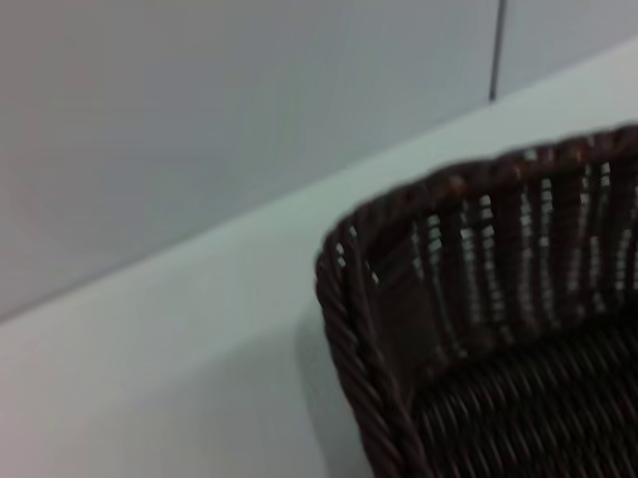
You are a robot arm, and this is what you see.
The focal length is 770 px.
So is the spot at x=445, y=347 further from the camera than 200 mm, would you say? Yes.
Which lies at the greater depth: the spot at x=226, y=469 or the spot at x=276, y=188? The spot at x=276, y=188.
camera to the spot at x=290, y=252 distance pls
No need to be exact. 552 mm.
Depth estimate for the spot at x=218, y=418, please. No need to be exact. 475 mm.
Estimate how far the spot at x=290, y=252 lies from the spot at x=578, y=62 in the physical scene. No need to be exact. 297 mm.
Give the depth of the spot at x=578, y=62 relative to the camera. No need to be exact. 646 mm.
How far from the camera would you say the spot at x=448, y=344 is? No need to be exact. 491 mm.
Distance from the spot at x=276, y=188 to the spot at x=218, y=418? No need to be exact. 180 mm.
